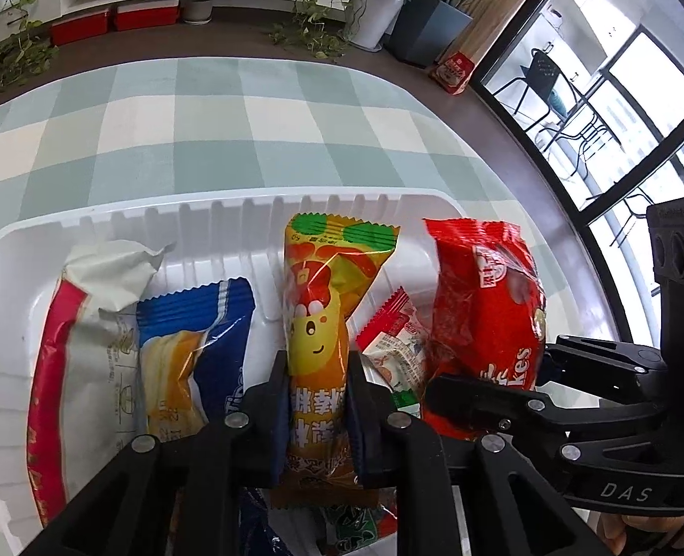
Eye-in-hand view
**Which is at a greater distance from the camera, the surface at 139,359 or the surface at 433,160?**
the surface at 433,160

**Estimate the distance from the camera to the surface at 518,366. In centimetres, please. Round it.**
about 13 cm

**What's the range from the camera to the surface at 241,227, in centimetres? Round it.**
about 14 cm

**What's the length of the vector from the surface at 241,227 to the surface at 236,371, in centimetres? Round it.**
about 7 cm

